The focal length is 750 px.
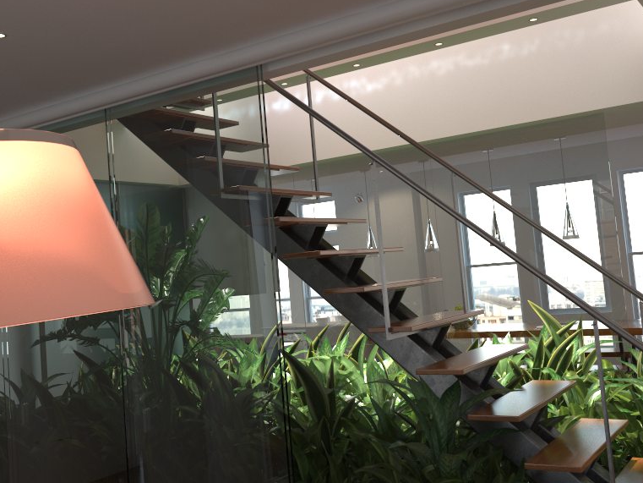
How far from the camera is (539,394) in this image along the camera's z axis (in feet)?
10.2

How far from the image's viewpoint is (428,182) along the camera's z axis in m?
5.33

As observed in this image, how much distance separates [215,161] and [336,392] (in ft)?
4.45

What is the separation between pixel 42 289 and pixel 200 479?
8.43 feet

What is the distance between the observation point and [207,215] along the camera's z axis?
319cm

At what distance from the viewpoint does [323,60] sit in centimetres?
299

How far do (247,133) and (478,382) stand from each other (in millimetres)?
1408

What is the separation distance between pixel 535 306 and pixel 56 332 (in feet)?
8.74

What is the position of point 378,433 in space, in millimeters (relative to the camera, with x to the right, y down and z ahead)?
(240, 812, 3212)

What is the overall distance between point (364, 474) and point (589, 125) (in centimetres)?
275

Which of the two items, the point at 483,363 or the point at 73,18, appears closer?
the point at 73,18

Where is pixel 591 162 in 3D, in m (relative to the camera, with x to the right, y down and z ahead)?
(1.70, -0.50, 4.71)

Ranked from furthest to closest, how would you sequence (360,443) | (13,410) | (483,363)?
(13,410) > (360,443) > (483,363)

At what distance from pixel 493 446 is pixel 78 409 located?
1.97 metres

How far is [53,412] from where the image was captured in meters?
3.77

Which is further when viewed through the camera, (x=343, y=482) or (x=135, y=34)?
(x=343, y=482)

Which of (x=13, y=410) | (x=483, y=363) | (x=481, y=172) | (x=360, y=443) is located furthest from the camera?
(x=481, y=172)

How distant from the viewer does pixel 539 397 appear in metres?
3.05

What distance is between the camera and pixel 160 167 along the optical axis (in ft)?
11.0

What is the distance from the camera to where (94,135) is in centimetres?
359

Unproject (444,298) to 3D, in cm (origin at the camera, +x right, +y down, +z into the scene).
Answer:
(86, 40, 528)

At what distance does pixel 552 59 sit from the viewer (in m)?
4.68

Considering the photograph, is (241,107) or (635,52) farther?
(635,52)
